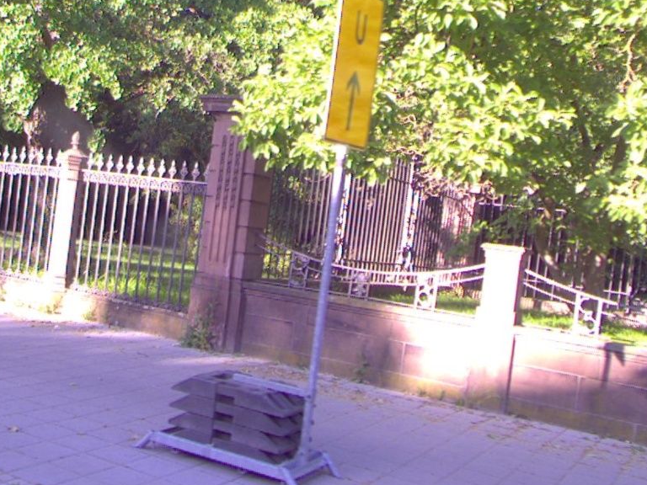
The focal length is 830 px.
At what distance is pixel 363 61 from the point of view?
4.94 metres

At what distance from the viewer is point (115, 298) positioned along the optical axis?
1001 cm

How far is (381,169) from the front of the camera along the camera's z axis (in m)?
7.23

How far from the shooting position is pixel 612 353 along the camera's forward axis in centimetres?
732

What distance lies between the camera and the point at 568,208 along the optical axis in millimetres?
10422

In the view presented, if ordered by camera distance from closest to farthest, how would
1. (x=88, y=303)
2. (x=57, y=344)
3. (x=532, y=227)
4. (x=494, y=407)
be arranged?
(x=494, y=407), (x=57, y=344), (x=88, y=303), (x=532, y=227)

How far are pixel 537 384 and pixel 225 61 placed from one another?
21.0 ft

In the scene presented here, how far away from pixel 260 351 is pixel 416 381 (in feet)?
5.85

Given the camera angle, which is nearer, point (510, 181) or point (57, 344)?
point (510, 181)

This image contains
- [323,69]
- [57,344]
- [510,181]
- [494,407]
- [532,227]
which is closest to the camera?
[323,69]

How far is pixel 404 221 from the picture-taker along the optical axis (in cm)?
1371

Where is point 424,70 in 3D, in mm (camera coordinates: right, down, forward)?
(829, -1383, 7029)

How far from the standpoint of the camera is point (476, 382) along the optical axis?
25.6 feet

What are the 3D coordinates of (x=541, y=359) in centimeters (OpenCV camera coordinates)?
(195, 102, 763)

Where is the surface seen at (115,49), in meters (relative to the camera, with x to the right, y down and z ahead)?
(-2.84, -2.55, 11.21)

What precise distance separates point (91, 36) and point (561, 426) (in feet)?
25.0

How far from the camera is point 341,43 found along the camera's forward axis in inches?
182

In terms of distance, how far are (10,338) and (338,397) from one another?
362 cm

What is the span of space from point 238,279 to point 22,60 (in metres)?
4.57

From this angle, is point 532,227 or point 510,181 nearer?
point 510,181

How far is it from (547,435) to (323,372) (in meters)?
2.39

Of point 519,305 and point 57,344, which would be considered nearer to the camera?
point 519,305

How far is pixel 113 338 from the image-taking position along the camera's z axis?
30.0ft
